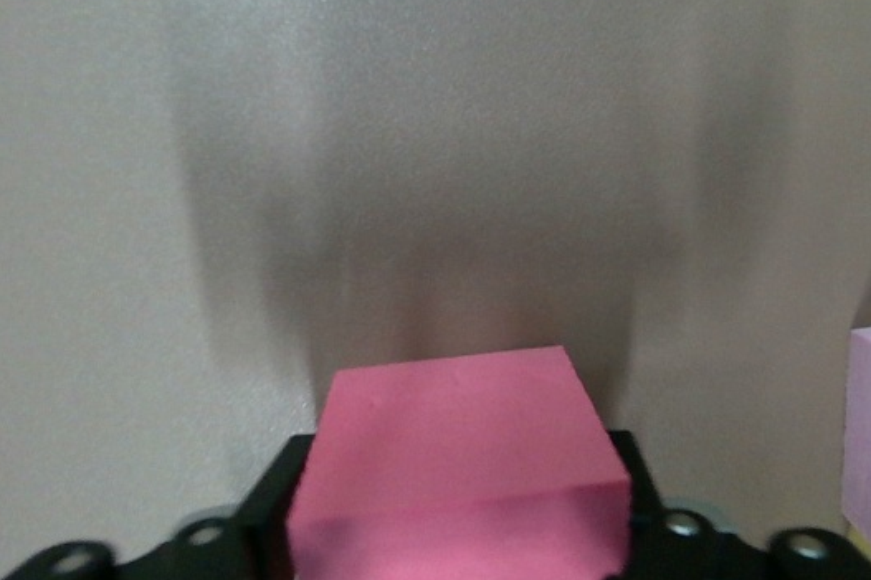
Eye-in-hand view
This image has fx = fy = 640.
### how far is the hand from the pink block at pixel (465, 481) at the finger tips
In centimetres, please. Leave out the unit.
5.1

